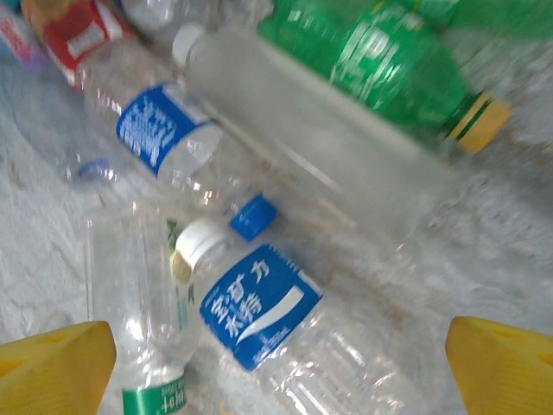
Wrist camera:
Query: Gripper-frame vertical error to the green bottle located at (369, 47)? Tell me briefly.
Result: Target offset 7.3 centimeters up.
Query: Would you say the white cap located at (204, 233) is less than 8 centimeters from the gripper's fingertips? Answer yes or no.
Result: no
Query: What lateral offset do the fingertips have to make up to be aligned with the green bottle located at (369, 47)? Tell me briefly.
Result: It's 4.9 centimeters to the right.
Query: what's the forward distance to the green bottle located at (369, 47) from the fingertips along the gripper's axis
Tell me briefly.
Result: Roughly 13.3 centimeters.
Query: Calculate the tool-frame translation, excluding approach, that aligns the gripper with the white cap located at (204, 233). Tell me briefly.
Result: Shift 4.6 centimeters to the left and 3.1 centimeters down.
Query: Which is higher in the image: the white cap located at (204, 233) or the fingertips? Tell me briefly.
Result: The white cap located at (204, 233) is higher in the image.
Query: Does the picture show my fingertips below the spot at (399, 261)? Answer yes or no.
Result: Yes.
